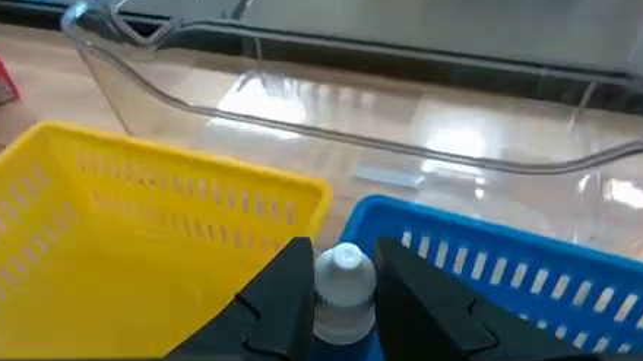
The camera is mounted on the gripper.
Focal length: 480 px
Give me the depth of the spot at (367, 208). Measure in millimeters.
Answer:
178 mm
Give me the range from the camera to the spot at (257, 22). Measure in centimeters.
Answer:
37.2 cm
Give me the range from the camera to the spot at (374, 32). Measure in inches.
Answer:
13.6 in
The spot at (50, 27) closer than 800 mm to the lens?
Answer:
Yes
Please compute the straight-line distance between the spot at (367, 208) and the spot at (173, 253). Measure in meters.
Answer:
0.110 m
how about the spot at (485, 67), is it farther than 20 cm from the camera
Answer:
Yes
